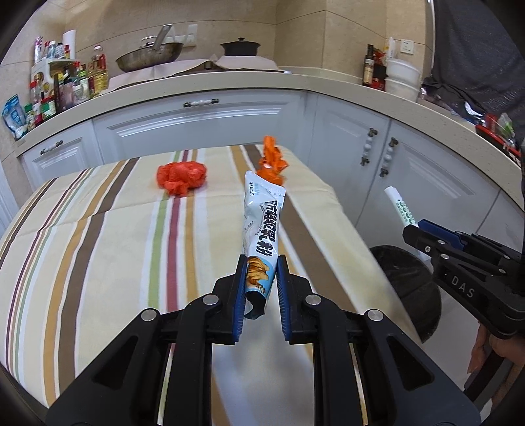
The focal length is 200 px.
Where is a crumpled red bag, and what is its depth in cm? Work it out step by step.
Location: (180, 175)
Edges: (180, 161), (182, 196)
Apparent span = √((182 - 180)² + (196 - 161)²) = 35 px
Physical span ≈ 5.2 cm
Distance from the camera = focal length × physical span / apparent span = 200 × 5.2 / 35 = 29.7 cm
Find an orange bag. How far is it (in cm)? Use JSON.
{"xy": [271, 164], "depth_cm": 29.0}
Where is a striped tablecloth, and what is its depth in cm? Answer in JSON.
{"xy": [98, 236], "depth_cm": 21.1}
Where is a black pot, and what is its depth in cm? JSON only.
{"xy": [241, 48], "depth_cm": 68.8}
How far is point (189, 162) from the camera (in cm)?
28.9
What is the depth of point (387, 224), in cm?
52.1
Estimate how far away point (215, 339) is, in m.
0.061
